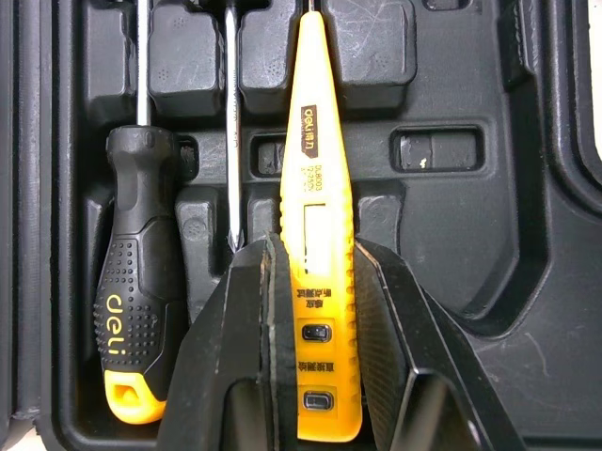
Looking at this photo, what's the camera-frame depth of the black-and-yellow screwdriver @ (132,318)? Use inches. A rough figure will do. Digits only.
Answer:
4
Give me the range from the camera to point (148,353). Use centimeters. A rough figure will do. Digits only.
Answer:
10
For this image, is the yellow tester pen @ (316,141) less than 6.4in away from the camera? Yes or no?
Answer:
Yes.
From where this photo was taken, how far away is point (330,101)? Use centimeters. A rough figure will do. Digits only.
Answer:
10
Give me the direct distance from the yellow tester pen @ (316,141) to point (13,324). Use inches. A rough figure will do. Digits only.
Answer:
4
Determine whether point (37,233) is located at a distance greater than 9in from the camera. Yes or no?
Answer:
No.
